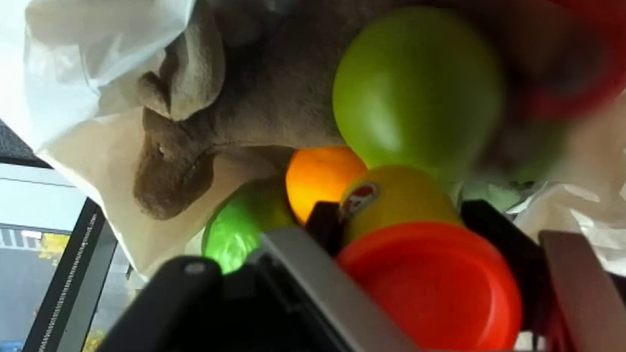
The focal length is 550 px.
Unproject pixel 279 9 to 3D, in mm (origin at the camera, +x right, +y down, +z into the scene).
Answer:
(-15, -78, 250)

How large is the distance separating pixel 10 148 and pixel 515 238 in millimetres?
1338

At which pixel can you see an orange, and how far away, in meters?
(324, 177), 0.269 meters

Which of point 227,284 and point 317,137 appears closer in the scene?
point 227,284

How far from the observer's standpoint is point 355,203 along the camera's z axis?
0.150m

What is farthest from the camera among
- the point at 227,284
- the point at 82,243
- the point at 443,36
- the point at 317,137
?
the point at 82,243

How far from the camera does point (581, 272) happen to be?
0.116 m

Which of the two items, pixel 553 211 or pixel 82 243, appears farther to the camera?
pixel 82 243

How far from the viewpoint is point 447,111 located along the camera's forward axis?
0.192 meters

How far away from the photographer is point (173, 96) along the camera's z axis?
23.1 cm

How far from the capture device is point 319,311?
0.101 m

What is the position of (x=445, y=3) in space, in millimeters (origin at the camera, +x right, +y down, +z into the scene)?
(52, -68, 213)

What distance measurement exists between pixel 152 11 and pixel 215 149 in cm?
7.8

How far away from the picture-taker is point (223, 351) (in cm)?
11.3

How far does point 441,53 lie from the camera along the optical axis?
0.629 feet

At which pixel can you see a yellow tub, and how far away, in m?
(421,270), 0.125 m

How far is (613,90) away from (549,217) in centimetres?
6.7

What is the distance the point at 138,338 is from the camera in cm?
9.4

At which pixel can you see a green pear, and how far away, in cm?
(418, 86), 19.0 cm

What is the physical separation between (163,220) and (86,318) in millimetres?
1003
